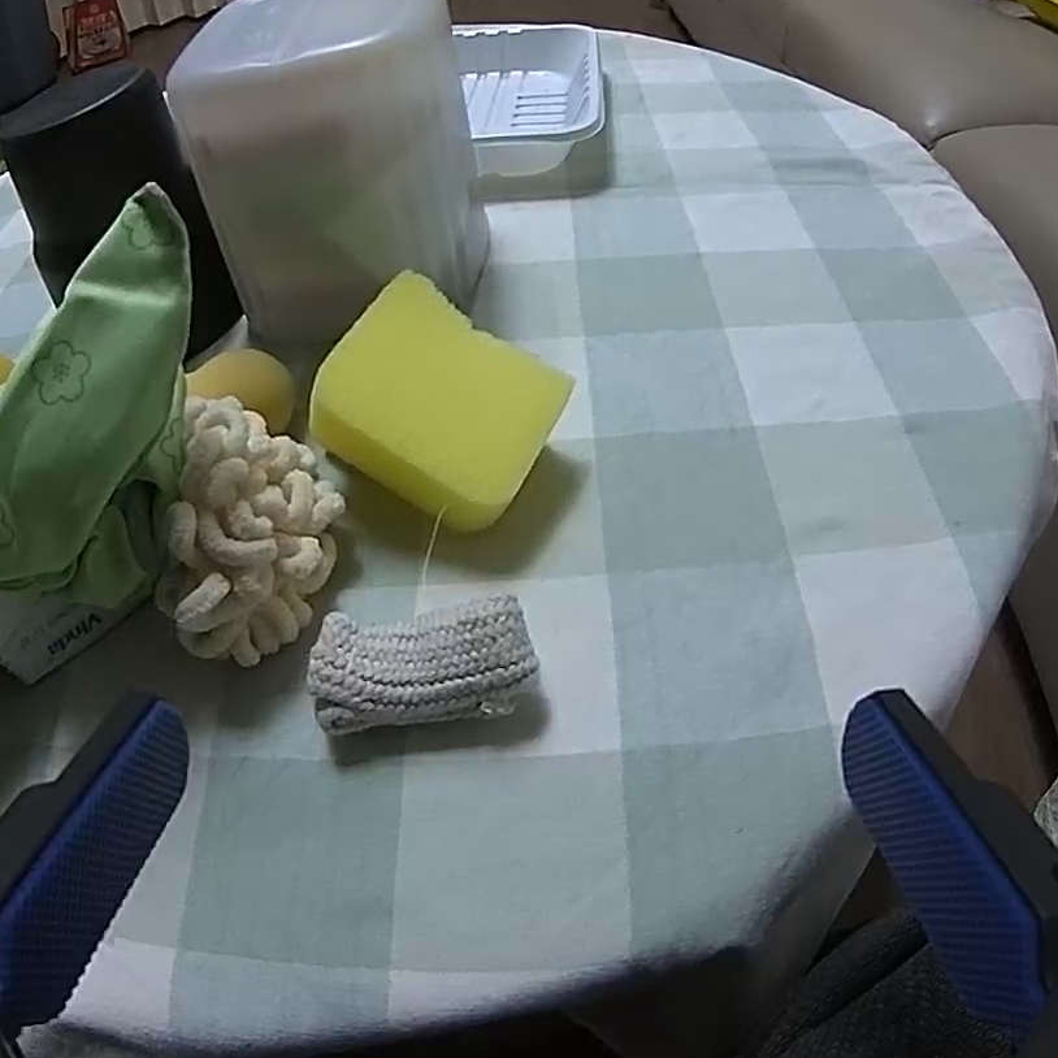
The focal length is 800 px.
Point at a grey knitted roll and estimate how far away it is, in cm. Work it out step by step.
Location: (425, 654)
Endpoints: (306, 678), (533, 648)
Apparent size = √((533 − 306)² + (678 − 648)²) = 229 px
True size ≈ 5.3 cm
Distance from the camera = focal length × true size / apparent size = 800 × 5.3 / 229 = 18.5 cm
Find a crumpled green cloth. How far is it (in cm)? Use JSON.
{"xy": [81, 413], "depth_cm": 15.5}
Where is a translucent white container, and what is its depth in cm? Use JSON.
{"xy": [334, 154], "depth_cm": 23.2}
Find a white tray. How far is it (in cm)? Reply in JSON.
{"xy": [529, 95], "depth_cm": 44.8}
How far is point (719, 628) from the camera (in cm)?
20.0
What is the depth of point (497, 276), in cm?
31.7
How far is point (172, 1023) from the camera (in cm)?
13.8
